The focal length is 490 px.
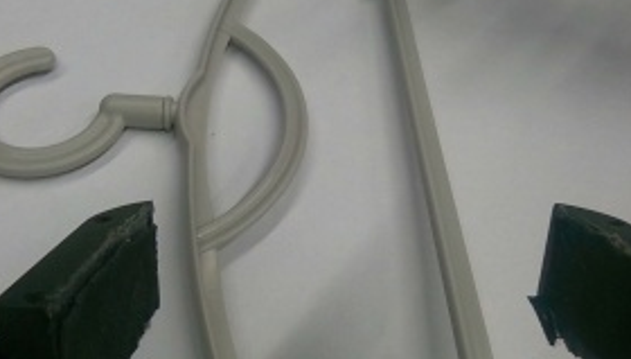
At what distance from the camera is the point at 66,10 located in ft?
0.780

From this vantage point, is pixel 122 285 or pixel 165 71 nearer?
pixel 122 285

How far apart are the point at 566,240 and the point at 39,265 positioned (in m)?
0.089

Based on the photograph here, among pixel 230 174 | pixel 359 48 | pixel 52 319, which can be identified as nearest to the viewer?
pixel 52 319

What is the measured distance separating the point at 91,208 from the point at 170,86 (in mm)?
69

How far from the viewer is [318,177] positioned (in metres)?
0.202

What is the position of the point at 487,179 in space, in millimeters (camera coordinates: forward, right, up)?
(218, 76, 0)

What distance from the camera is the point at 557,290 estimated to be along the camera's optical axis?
0.092 metres

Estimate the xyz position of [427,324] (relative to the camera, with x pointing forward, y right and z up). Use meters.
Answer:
(0.172, 0.039, -0.051)

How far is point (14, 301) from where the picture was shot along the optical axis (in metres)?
0.063

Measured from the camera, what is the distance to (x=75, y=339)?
0.066 metres

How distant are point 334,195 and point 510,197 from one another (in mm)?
78

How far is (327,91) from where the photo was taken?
23.4 centimetres

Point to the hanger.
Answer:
[201, 107]

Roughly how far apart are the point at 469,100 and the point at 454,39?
4.8 centimetres

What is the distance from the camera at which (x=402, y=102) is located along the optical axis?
23.8 centimetres

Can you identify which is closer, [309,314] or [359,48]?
[309,314]

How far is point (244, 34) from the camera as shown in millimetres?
241
